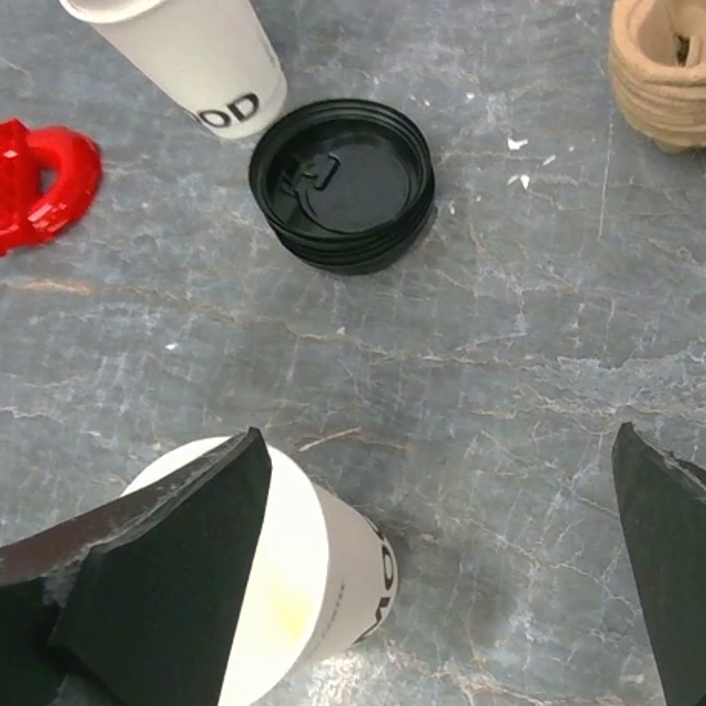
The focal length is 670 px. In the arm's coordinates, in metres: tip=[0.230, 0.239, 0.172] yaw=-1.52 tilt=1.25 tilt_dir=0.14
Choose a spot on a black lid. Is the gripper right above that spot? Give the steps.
Black lid: pixel (343, 183)
Going straight down, the gripper lands at: (534, 529)
Offset right in the picture ≈ -0.087 m
Offset up in the picture ≈ 0.177 m
Picture right, in the arm's axes = (cos(yaw), sin(yaw)) = (cos(-1.52), sin(-1.52)) = (0.051, -0.999)
Picture up, in the arm's axes = (-sin(yaw), cos(yaw)) = (0.999, 0.051)
Move = offset right × picture right + offset up × picture up = -0.087 × (0.051, -0.999) + 0.177 × (0.999, 0.051) = (0.172, 0.096) m
Target = tip + move = (0.230, 0.239) + (0.172, 0.096) = (0.402, 0.335) m
Length of the move = √(0.172² + 0.096²) = 0.197 m
Lined up (within 0.02 m)? 0.197 ≥ 0.02, so no
